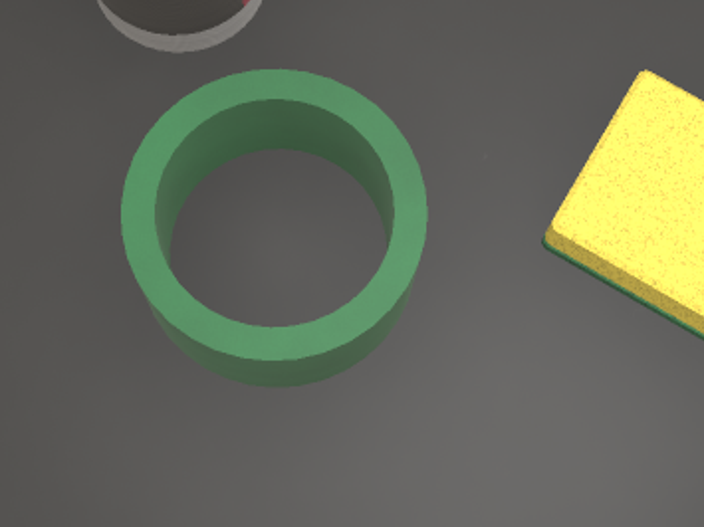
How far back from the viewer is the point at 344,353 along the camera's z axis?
0.45 meters

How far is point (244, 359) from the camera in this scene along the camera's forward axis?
1.418 ft

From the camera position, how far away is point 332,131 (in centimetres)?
46.8

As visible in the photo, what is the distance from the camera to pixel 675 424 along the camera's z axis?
47.6cm

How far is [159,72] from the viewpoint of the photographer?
1.658 feet

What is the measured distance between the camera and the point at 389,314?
44.2cm

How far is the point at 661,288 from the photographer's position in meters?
0.46

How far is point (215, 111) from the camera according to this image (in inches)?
17.74

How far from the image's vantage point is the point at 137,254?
0.44m
